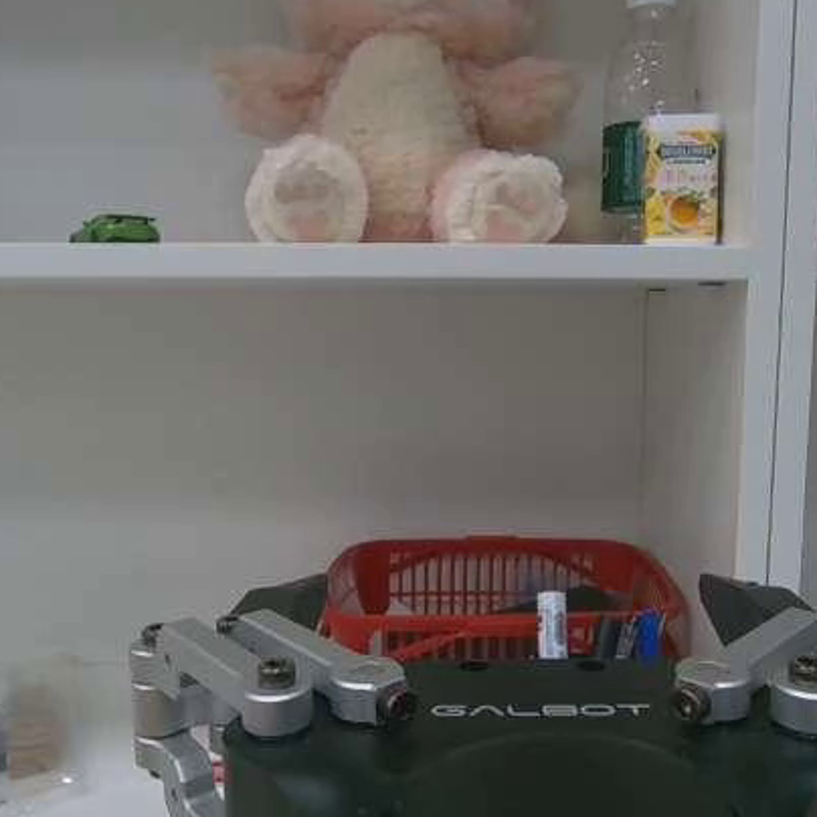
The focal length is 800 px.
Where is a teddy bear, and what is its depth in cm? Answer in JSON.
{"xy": [405, 108], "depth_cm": 52.9}
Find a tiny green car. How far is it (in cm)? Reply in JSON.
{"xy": [110, 229], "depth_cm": 48.7}
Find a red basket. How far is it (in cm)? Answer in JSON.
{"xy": [405, 599], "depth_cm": 68.2}
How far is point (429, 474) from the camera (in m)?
0.689
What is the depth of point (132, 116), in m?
0.649
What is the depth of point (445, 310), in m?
0.672
